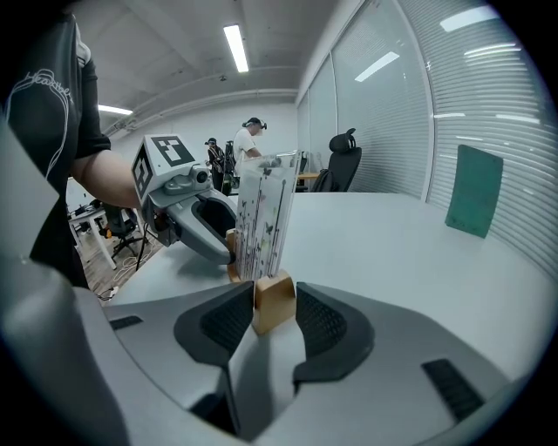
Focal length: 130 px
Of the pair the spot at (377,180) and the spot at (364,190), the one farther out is the spot at (364,190).
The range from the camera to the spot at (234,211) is 19.8 centimeters.
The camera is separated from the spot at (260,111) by 301.4 centimeters.
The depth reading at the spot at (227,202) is 20.1 centimeters.
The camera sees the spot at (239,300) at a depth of 8.7 centimeters.
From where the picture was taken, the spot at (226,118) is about 304.3 centimeters away.
